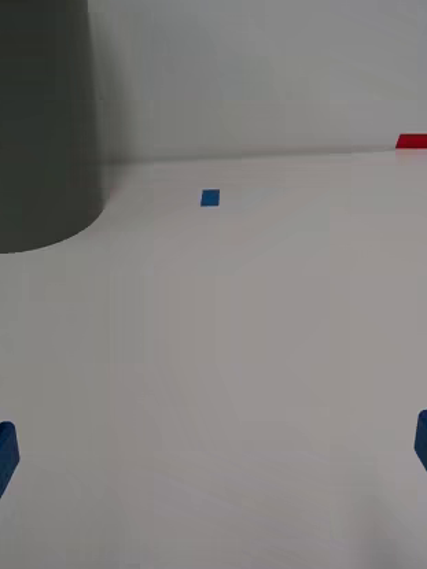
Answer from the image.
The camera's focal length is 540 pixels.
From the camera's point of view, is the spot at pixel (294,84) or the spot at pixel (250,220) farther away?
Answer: spot at pixel (294,84)
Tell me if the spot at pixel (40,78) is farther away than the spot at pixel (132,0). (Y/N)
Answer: N
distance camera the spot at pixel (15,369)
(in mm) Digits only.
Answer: 367
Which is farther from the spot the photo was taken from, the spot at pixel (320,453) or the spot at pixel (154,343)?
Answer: spot at pixel (154,343)
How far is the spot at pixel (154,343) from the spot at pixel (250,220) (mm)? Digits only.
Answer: 189
